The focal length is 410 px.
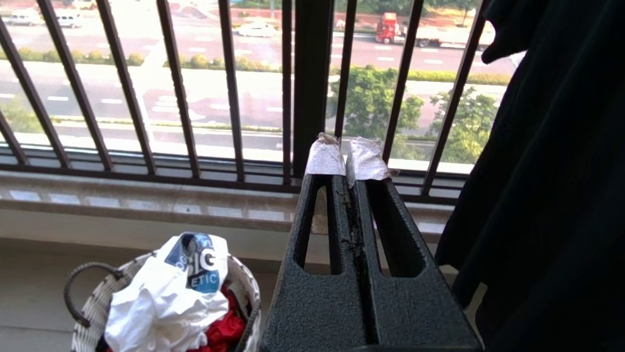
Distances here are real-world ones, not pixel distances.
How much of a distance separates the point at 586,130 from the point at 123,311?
77.8 centimetres

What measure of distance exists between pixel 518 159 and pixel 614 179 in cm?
15.8

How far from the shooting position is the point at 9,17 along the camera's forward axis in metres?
0.867

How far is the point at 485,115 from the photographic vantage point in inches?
38.57

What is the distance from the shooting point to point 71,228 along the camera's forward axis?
120.5 centimetres

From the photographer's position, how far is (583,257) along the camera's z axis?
38.0cm

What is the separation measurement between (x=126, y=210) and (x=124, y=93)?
33.8 cm

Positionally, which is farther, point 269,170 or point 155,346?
point 269,170

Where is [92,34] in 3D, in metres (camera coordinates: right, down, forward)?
(-0.488, -0.314, 0.891)

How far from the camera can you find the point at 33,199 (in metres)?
1.120

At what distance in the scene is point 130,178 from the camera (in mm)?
1151

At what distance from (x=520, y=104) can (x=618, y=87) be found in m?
0.127

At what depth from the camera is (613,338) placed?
1.176 feet

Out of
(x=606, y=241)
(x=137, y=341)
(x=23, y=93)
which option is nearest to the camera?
(x=606, y=241)

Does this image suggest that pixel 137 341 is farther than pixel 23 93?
No

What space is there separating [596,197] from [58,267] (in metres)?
1.374

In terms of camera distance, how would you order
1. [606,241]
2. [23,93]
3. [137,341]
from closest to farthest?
[606,241], [137,341], [23,93]

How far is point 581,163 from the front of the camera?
1.289 ft

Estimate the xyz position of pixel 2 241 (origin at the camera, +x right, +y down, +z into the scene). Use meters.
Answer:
(-0.973, 0.207, 1.269)

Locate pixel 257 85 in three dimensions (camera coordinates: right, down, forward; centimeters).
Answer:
(-13.3, -21.7, 98.4)

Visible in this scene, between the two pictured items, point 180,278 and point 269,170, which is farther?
point 269,170

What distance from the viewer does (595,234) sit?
36.5 cm

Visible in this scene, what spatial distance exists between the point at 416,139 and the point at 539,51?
61.3 centimetres
